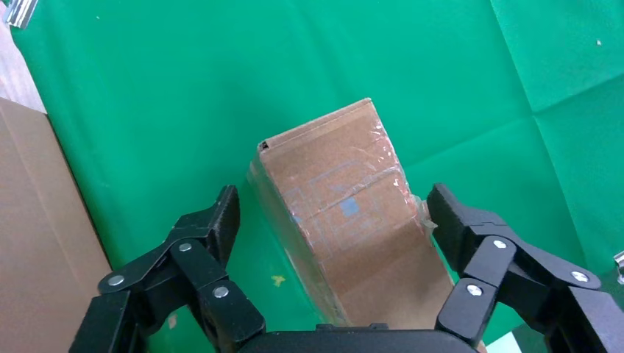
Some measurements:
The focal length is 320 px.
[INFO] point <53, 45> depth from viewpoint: 307 mm
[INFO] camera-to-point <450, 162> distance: 420 mm
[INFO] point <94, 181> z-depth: 319 mm
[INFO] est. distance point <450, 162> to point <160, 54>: 367 mm
